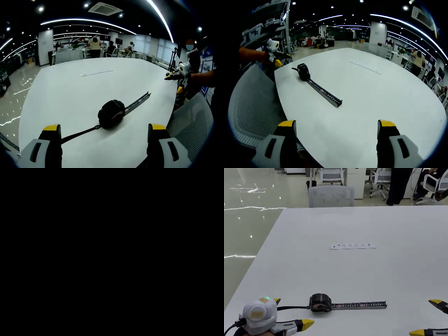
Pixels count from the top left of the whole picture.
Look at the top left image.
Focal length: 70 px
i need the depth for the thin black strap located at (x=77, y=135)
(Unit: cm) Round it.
about 18 cm
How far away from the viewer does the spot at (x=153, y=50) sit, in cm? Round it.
about 450 cm
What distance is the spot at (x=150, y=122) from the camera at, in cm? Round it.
about 23 cm
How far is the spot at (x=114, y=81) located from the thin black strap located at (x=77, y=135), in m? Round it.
about 0.38 m
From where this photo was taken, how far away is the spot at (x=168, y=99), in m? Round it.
about 0.35 m
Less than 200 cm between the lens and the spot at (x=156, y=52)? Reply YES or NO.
NO
